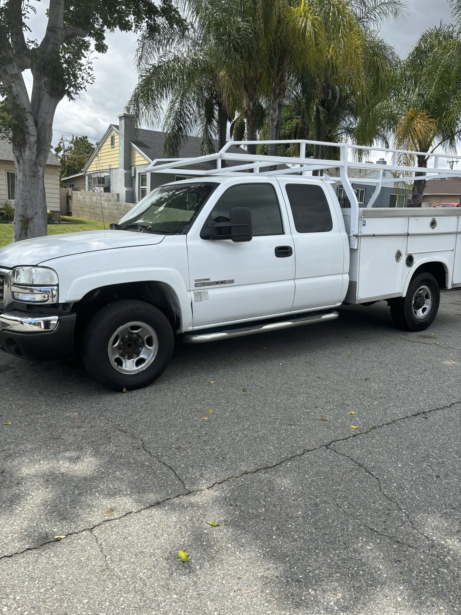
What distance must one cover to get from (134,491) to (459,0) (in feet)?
54.0

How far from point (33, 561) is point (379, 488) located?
6.86ft

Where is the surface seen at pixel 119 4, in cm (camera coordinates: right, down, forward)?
(-199, -543, 923)

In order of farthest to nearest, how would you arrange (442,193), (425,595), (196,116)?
(442,193) → (196,116) → (425,595)

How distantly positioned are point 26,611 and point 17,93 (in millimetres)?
7931

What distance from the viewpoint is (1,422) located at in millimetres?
4102

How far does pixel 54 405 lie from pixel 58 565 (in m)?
2.07

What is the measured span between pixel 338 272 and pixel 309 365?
124 cm

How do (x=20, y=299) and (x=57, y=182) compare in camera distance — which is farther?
(x=57, y=182)

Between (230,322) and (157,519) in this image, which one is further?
(230,322)

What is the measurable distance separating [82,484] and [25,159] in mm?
6815

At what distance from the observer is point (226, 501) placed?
123 inches

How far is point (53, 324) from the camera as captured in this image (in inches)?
170

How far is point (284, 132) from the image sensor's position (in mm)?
31953

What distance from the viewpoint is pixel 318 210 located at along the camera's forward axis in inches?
241

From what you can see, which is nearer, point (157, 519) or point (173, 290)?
point (157, 519)

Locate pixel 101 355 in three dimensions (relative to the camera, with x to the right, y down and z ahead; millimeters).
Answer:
(-1132, 420, 4520)

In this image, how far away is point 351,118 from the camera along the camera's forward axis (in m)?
22.0

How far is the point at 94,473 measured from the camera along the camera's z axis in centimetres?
341

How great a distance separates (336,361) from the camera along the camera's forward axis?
19.4 ft

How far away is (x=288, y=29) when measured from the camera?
12.6m

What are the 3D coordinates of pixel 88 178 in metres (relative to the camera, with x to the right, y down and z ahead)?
(-10.07, -9.14, 36.50)

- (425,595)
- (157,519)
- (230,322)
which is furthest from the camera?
(230,322)
